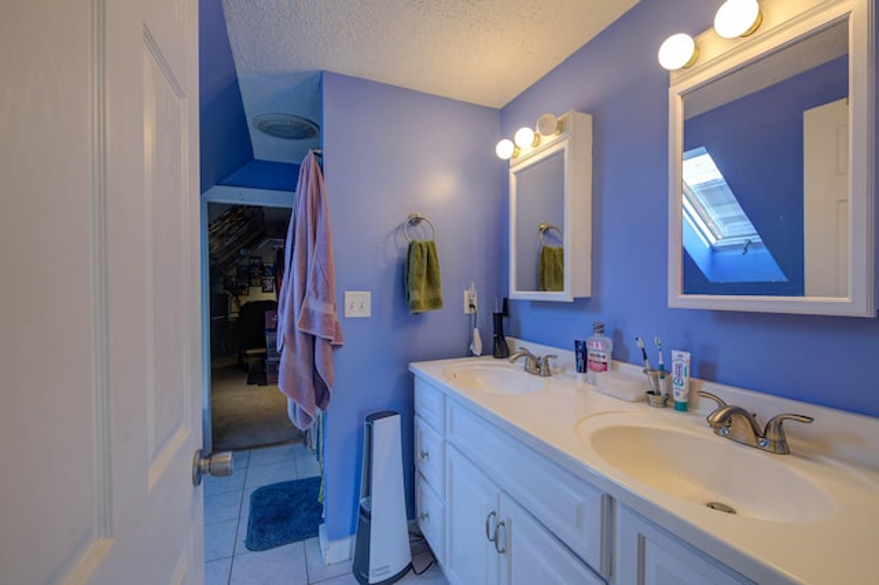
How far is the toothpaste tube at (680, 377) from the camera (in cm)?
113.8
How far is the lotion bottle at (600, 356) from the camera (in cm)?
141.9
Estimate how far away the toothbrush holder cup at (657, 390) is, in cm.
119.4
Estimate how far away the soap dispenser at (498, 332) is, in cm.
200.6
